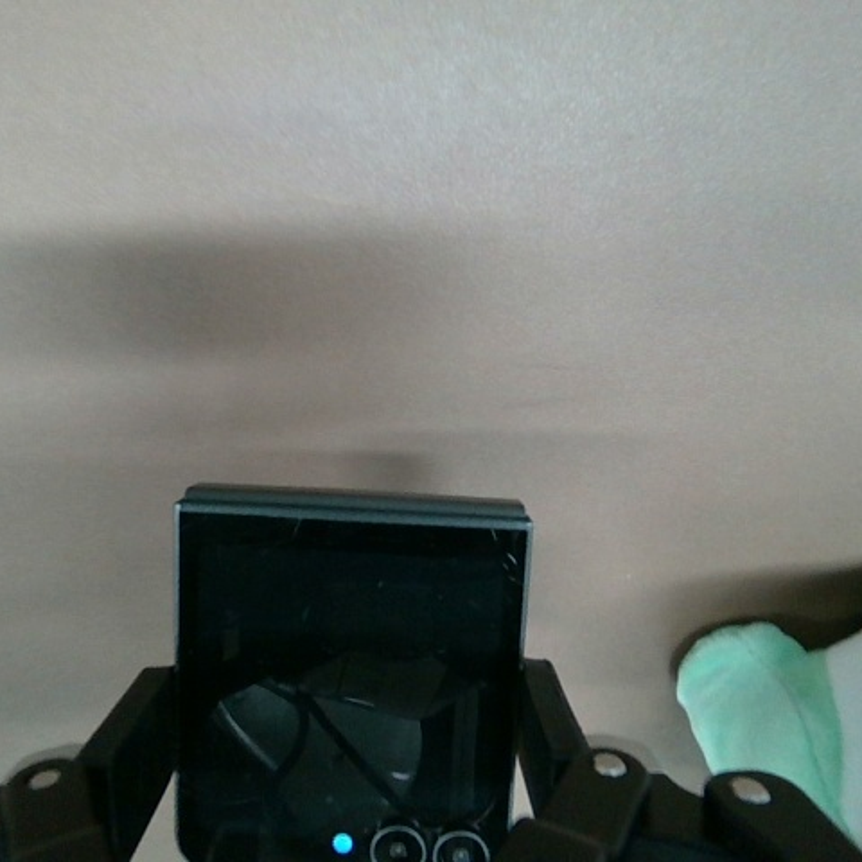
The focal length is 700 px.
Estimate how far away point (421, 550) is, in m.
0.141
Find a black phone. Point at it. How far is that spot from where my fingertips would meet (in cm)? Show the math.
Where the fingertips would meet: at (346, 686), depth ~ 16.4 cm
Black phone: at (349, 624), depth ~ 14.3 cm
Ahead = object depth - fingertip depth = 14.3 - 16.4 = -2.1 cm
Right of the fingertips ~ 0.2 cm
Down from the fingertips ~ -2.1 cm
Total distance = sqrt(ahead**2 + right**2 + down**2) = sqrt((-2.1)**2 + 0.2**2 + (-2.1)**2) = 3.0 cm
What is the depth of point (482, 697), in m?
0.143
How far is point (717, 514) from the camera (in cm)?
20.5
